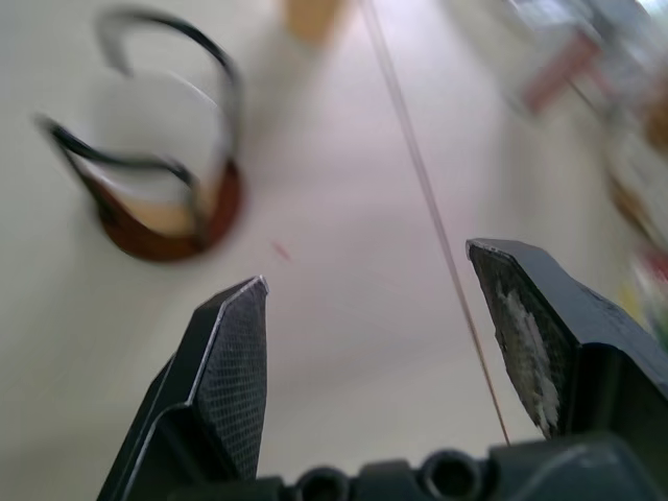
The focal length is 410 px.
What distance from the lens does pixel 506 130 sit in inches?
16.16

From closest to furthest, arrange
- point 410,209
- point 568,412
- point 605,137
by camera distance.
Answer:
point 568,412, point 410,209, point 605,137

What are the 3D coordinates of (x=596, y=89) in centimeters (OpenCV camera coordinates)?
(27.4, -16.4, 41.6)

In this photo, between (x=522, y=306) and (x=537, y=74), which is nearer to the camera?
(x=522, y=306)

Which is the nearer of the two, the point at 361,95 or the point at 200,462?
the point at 200,462

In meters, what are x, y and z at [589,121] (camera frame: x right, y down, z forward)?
(0.288, -0.142, 0.451)

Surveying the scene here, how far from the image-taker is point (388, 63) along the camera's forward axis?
40.1 cm

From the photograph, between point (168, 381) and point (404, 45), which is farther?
point (404, 45)

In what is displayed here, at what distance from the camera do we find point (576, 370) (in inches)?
2.42

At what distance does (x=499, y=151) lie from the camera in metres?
0.398

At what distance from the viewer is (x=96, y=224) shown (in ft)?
0.860

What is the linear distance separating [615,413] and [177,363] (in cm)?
6.8

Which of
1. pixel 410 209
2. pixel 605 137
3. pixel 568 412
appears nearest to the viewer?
pixel 568 412

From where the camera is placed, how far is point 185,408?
61 mm

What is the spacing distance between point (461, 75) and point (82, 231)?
0.377 m

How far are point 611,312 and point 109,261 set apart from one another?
10.45 inches

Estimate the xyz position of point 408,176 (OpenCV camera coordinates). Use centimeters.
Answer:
(6.9, -6.3, 35.6)

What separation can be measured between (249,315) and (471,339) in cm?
26.6

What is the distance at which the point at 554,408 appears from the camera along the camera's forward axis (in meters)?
0.068

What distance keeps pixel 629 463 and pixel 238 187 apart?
28.6 centimetres

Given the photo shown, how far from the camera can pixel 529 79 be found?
1.422 ft

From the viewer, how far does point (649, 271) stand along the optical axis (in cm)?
35.9
